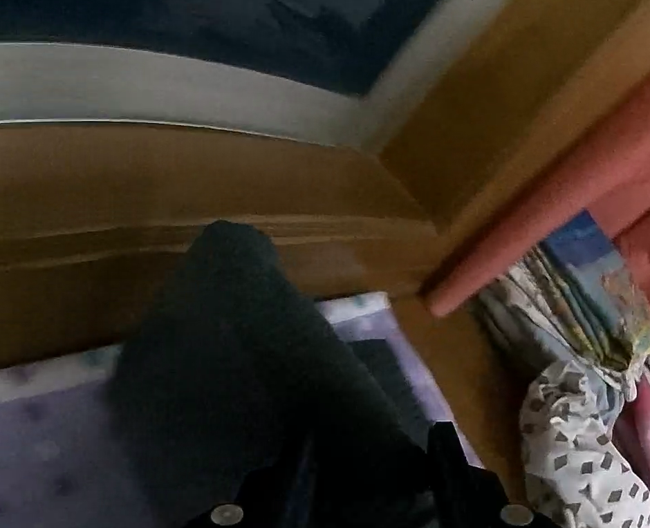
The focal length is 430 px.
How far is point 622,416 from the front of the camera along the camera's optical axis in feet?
1.449

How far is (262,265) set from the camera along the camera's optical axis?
14.6 cm

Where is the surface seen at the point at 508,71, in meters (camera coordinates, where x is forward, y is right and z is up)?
(0.282, 0.135, 0.154)

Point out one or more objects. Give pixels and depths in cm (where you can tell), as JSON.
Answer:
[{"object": "dark garment", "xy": [251, 358], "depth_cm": 13.0}, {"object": "wooden window ledge", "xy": [64, 206]}]

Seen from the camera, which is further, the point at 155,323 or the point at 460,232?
the point at 460,232

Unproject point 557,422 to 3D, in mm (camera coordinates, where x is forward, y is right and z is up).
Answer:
(306, 199, -133)

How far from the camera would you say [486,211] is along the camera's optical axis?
362mm

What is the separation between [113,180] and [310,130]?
170mm

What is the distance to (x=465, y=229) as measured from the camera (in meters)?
0.368

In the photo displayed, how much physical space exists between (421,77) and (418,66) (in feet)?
0.043

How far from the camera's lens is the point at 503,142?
29.8 centimetres

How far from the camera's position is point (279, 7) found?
22.3 cm

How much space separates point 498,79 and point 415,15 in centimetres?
8.1

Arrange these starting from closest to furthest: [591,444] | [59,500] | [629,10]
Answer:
[59,500]
[629,10]
[591,444]

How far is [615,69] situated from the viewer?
25.1cm

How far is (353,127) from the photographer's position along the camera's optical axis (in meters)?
0.342

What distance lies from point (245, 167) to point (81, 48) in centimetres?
12.8
